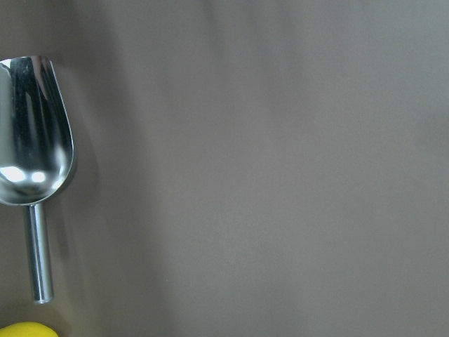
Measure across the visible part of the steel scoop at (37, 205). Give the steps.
Physical size ≈ 23.9 cm
Edges: (37, 56), (37, 302)
Size in pixels = 302 - 56 = 246 px
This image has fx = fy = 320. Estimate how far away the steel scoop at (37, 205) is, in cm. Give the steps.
Distance = focal length · physical size / size in pixels = 320 · 23.9 / 246 = 31.1 cm
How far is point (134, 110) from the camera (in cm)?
33.8
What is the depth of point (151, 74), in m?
0.33
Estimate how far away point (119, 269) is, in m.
0.36
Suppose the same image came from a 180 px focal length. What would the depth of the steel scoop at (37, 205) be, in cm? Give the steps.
Distance = focal length · physical size / size in pixels = 180 · 23.9 / 246 = 17.5 cm
